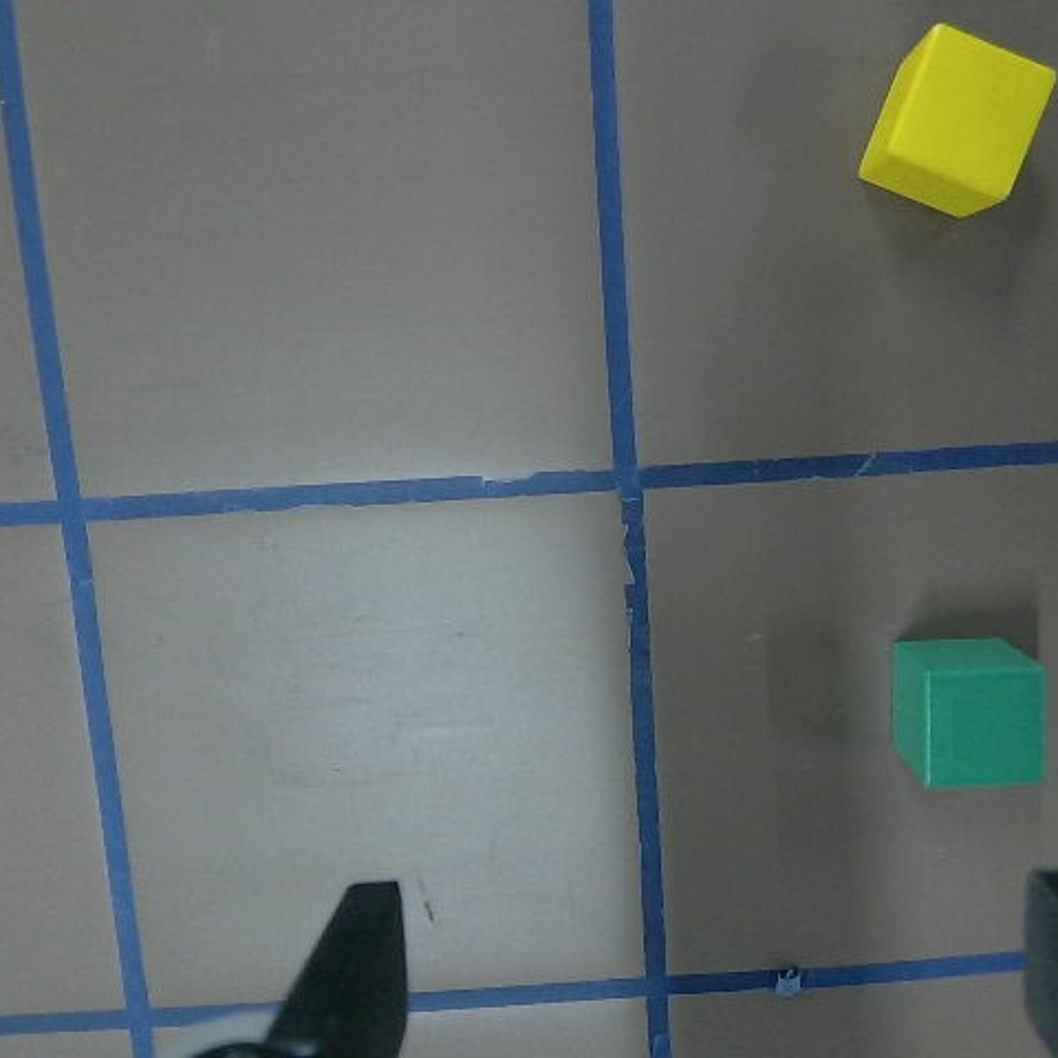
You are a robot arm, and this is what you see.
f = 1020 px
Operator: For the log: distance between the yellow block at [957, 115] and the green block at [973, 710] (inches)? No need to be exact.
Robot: roughly 9 inches
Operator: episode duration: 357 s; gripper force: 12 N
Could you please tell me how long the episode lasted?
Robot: 357 s
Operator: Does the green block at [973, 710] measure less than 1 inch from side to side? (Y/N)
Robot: N
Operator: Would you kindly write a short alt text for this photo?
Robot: A gripper's view of a yellow block and a green block on a grey, tape-marked surface.
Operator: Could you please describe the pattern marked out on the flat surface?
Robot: Strips of blue tape form a grid of large squares across the surface.
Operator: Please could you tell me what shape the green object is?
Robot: The green object is shaped like a cube.
